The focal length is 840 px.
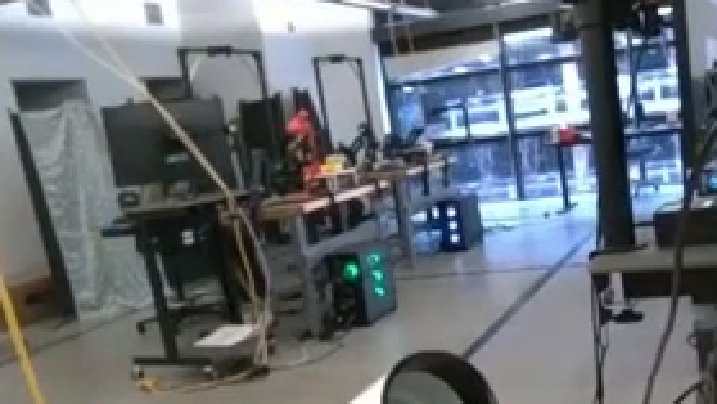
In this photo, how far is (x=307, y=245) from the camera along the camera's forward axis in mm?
5028

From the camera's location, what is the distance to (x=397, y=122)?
6091mm

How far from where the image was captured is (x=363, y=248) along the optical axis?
17.097 feet

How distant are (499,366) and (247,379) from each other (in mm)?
1519

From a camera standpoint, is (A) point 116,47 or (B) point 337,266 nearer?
(B) point 337,266

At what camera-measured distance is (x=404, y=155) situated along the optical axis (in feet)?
18.842

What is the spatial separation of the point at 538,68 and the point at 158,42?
2.586m

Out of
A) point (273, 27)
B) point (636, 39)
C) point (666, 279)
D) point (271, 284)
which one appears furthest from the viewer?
point (273, 27)

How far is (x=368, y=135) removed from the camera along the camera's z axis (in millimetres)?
5796

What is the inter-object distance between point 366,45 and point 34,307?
2.899m

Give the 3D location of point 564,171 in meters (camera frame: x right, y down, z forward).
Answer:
(1.375, -0.209, 5.459)

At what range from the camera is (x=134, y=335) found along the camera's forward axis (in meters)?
5.722

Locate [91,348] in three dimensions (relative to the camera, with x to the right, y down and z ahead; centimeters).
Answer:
(-169.4, 96.3, 567.4)

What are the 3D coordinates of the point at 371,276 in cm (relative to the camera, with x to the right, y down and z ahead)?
(9.6, 46.6, 520.6)

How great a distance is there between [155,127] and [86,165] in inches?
37.68

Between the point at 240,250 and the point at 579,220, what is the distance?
2.264 m

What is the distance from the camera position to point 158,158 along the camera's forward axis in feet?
16.562

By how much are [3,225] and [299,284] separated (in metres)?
2.095

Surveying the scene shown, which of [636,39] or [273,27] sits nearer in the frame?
[636,39]

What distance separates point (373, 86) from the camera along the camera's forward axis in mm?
6093

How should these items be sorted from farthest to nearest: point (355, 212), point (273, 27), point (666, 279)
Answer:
1. point (273, 27)
2. point (355, 212)
3. point (666, 279)

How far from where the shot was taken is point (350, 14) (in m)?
6.226
